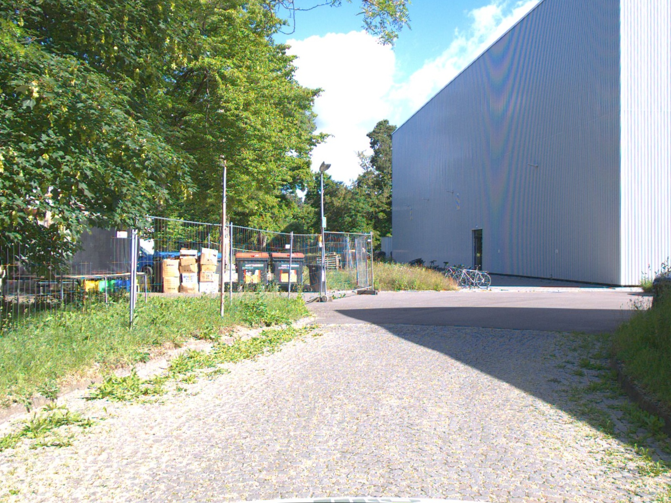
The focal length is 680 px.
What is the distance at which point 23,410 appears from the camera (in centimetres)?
650

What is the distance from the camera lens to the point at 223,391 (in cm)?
730

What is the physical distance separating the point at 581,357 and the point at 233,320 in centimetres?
610

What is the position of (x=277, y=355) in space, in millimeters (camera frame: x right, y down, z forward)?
(-854, 1459, 9985)

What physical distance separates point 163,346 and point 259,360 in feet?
4.87

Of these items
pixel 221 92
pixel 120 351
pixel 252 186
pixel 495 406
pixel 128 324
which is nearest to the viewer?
pixel 495 406

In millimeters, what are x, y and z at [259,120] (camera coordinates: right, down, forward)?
(-2198, -3599, 19499)

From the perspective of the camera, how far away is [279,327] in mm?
13549

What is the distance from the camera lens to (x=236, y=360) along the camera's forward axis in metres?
9.52

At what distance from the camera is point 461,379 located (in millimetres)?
8089

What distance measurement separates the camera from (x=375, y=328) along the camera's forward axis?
13303 millimetres

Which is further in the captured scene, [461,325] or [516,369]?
[461,325]

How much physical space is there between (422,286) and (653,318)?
1756cm

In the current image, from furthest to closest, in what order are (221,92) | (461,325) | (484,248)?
(484,248)
(221,92)
(461,325)

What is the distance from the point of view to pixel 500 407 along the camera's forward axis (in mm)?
6658

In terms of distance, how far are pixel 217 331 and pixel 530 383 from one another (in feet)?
18.4

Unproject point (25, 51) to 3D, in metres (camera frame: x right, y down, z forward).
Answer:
(-3.41, -2.10, 7.42)

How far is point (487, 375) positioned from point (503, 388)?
821mm

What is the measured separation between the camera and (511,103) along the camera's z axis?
41.2 metres

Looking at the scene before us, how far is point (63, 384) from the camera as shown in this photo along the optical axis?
7.21 m

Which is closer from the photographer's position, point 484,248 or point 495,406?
point 495,406

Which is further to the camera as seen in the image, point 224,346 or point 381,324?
point 381,324

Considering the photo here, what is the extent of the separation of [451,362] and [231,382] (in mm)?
3145
